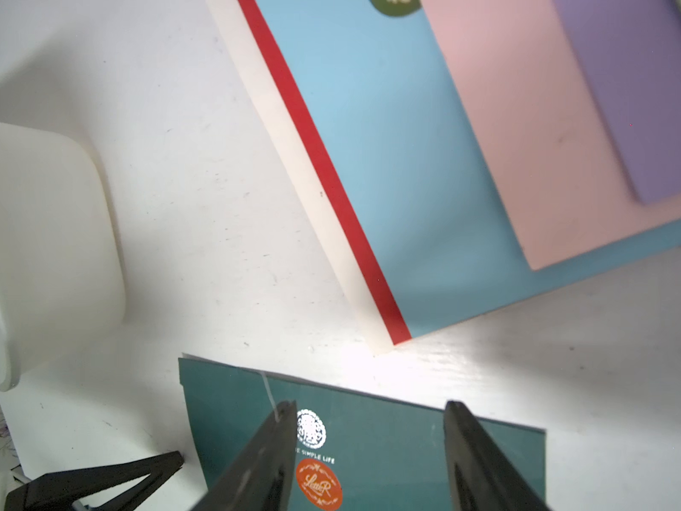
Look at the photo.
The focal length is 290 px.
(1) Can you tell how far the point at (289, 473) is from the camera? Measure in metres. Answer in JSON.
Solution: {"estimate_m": 0.09}
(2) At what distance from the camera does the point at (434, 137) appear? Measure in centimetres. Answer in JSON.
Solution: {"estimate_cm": 10}
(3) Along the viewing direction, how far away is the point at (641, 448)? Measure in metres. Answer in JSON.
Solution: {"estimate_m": 0.09}
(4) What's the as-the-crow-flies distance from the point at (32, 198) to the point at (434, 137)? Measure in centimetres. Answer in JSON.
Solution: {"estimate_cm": 22}
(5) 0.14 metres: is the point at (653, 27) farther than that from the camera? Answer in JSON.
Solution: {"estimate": false}
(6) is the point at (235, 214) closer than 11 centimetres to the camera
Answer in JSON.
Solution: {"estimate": false}
